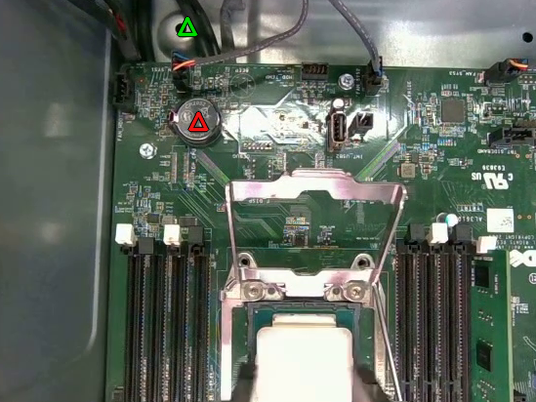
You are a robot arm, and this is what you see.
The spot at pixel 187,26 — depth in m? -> approximately 0.208m
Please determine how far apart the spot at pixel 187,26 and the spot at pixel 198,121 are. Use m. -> approximately 0.062m
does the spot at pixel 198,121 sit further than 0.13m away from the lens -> yep
